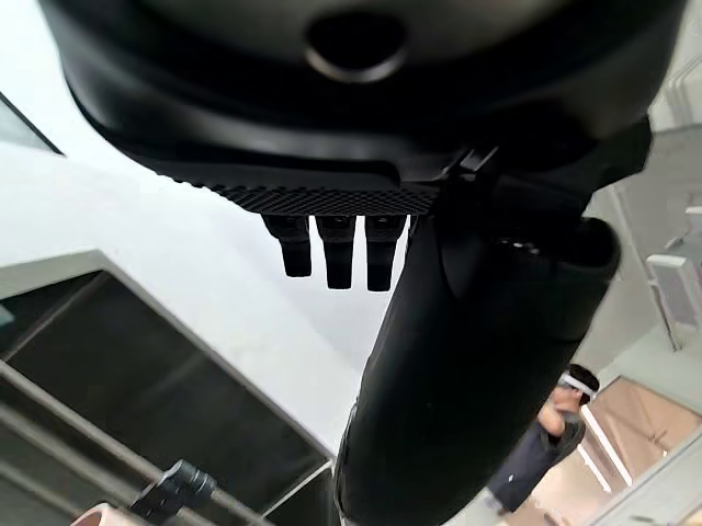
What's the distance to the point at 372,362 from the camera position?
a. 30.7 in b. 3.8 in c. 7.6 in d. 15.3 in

b. 3.8 in

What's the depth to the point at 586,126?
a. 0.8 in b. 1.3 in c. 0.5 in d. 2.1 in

d. 2.1 in

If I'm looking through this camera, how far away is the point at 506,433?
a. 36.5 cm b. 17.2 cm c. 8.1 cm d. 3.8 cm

c. 8.1 cm

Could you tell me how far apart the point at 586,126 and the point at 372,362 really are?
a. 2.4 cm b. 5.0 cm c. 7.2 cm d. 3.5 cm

c. 7.2 cm

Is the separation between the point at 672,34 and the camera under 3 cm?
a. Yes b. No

b. No

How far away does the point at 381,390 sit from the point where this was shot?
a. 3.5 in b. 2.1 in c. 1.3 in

a. 3.5 in

